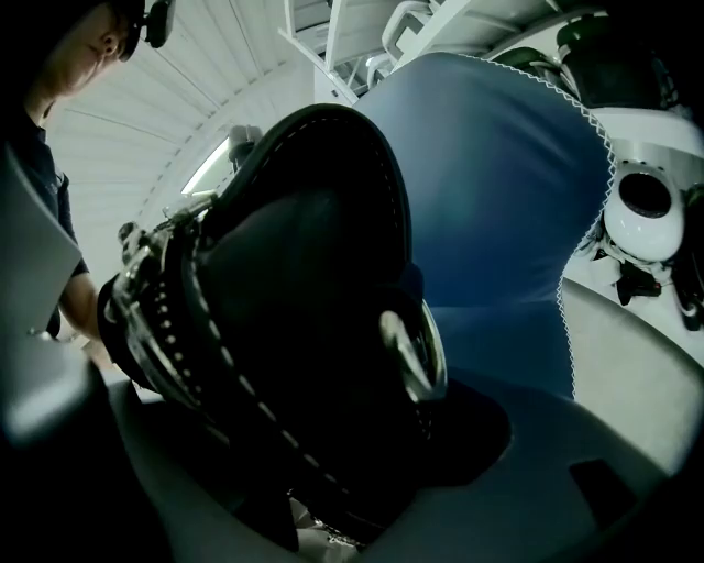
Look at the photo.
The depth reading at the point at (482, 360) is 20 cm.
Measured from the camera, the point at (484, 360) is 20 cm away.
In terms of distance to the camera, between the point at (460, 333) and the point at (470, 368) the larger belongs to the point at (460, 333).
